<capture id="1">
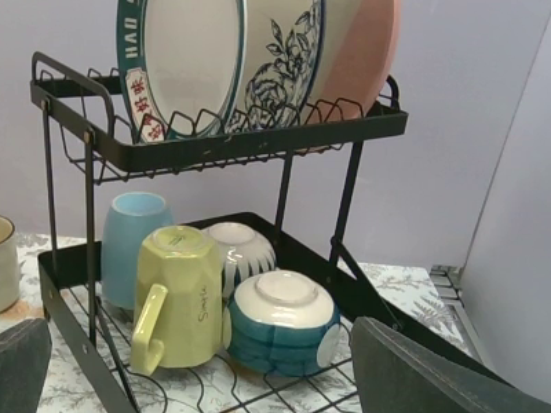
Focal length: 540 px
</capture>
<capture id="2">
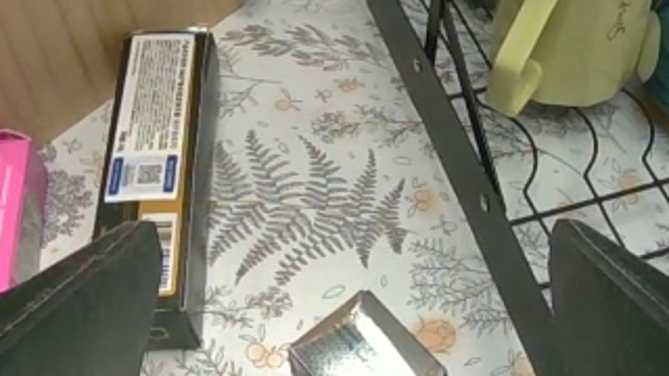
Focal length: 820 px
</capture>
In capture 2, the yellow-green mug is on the right.
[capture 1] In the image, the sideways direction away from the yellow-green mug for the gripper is right.
